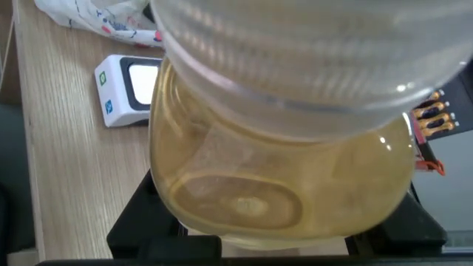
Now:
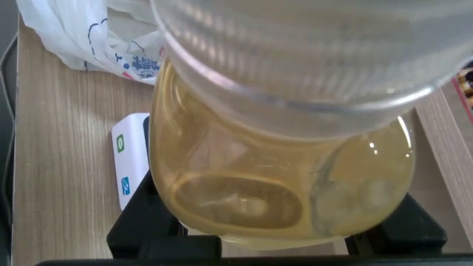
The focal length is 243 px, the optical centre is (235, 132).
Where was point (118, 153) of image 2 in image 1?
[101, 86]
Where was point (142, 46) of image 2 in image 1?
[113, 14]
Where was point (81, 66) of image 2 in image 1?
[67, 24]
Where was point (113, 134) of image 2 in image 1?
[96, 73]
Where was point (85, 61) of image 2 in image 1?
[70, 19]
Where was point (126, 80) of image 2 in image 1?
[104, 35]
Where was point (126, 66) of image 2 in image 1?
[104, 20]
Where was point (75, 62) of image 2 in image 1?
[62, 20]
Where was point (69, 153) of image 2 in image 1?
[64, 84]
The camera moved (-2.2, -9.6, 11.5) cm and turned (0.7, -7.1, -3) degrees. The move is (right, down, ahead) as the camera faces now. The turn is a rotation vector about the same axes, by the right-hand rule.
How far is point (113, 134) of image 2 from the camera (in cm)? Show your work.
Match in image 1: (96, 73)
Lens distortion: small
Without the rotation = (96, 73) rotated by (-0.7, 7.1, 3) degrees = (137, 74)
Parallax in y = 74 - 134 = -60 px
Pixels from centre = 74 - 132 = -58 px
Depth = (focal length · move down - pixels from centre · move ahead) / parallax = (243 · (-9.6) - (-58) · 11.5) / (-60) = (-2332.8 - (-667)) / (-60) = -1665.8 / (-60) = 27.8 cm
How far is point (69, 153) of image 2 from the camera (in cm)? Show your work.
Match in image 1: (64, 84)
Lens distortion: small
Without the rotation = (64, 84) rotated by (-0.7, 7.1, 3) degrees = (108, 83)
Parallax in y = 83 - 153 = -70 px
Pixels from centre = 83 - 132 = -49 px
Depth = (focal length · move down - pixels from centre · move ahead) / parallax = (243 · (-9.6) - (-49) · 11.5) / (-70) = (-2332.8 - (-563.5)) / (-70) = -1769.3 / (-70) = 25.3 cm
